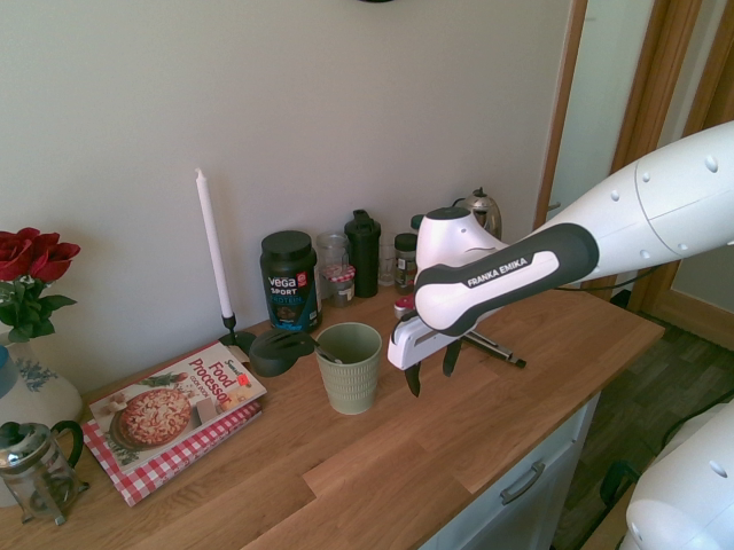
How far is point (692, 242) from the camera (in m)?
0.416
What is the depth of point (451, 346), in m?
0.844
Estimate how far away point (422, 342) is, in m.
0.754
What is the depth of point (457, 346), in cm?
84.4
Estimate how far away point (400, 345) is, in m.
0.729
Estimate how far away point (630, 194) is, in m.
0.439
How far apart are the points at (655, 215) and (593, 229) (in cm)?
5.4
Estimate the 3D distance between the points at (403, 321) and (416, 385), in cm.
15.7
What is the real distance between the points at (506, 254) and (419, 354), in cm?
30.4
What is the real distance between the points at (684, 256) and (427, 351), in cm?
41.7
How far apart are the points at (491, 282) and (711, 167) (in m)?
0.230
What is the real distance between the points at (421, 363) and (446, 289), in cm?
25.7
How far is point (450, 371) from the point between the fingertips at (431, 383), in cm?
4.3
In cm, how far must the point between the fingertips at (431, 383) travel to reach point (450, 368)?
4.6
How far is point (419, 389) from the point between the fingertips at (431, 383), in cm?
5.0
